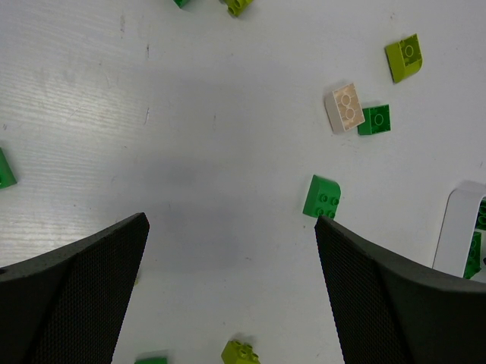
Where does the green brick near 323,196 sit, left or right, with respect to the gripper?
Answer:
Right, judging by the image.
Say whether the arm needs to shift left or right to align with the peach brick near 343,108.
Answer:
The peach brick near 343,108? right.
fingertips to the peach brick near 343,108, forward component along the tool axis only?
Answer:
7.5 in or so.
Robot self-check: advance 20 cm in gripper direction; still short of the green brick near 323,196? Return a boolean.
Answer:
False
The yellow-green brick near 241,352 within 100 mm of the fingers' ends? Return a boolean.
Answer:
False
